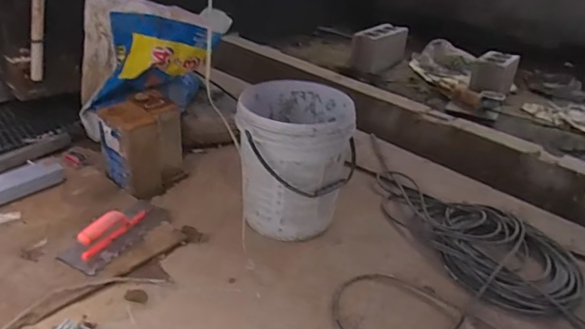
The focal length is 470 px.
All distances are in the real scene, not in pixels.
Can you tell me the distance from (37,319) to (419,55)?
2.18m

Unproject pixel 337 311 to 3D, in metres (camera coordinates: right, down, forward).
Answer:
(0.098, 0.322, 1.038)

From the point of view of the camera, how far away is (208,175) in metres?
1.48

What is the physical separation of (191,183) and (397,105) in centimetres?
95.7

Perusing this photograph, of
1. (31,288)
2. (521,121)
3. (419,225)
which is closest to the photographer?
(31,288)

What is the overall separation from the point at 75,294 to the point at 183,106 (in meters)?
0.80

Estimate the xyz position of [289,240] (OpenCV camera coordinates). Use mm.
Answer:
(-8, 197, 1226)

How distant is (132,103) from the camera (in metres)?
1.31

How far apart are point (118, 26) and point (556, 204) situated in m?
1.54

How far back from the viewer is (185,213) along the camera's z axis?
1.31 meters

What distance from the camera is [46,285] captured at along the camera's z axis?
103.0 centimetres

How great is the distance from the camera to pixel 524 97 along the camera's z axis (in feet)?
6.96

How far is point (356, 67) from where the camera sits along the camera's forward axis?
2.34 m

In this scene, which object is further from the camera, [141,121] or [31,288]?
[141,121]

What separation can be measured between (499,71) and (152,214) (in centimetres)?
152.5

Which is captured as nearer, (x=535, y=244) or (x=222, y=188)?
(x=535, y=244)

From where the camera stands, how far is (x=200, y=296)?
1050mm

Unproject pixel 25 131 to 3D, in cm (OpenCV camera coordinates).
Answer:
(-86.8, -10.8, 153.8)

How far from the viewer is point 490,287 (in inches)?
43.72

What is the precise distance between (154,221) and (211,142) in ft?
1.41

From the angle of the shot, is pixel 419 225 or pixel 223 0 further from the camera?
pixel 223 0

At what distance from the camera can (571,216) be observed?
5.128ft

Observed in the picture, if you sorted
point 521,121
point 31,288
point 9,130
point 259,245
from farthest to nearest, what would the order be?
point 521,121 > point 9,130 > point 259,245 > point 31,288
